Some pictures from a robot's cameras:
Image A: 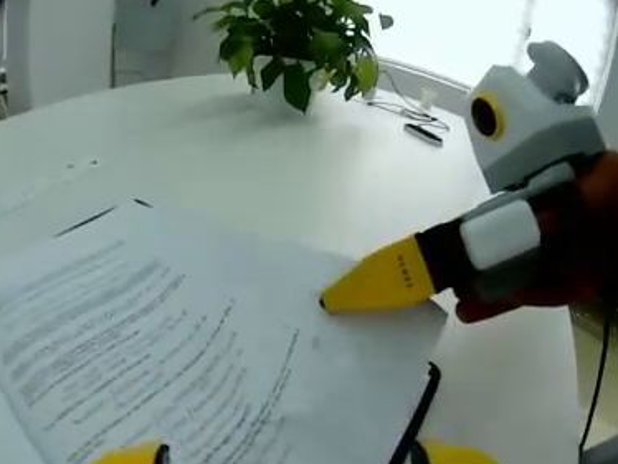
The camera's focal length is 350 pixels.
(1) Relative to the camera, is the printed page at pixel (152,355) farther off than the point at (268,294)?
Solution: no
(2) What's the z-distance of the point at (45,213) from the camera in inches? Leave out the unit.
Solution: 11.3
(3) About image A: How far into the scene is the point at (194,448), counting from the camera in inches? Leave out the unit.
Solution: 5.1
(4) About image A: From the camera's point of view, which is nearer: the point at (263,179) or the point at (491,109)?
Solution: point at (491,109)
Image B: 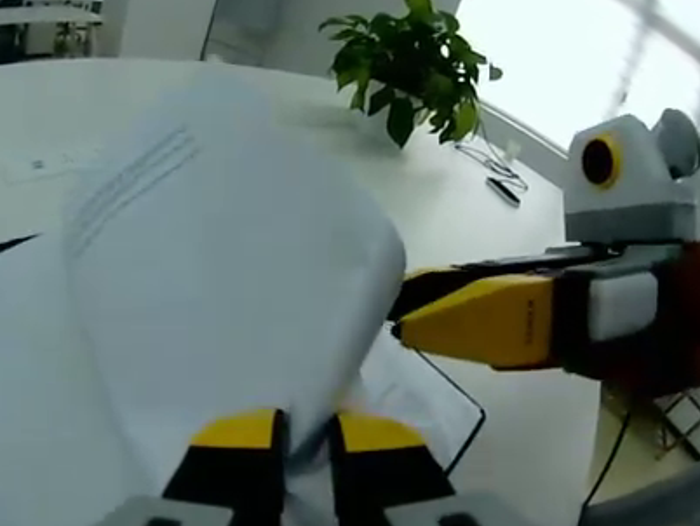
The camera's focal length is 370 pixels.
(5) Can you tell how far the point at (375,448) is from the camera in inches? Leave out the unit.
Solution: 3.3
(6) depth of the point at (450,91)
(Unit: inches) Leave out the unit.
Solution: 25.1
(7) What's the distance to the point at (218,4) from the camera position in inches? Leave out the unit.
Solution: 106.2
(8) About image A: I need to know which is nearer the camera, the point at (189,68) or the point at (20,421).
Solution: point at (20,421)
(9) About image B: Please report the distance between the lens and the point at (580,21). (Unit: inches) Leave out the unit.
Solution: 61.8
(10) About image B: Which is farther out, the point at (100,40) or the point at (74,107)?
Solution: point at (100,40)
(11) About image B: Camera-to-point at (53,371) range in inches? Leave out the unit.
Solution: 5.8
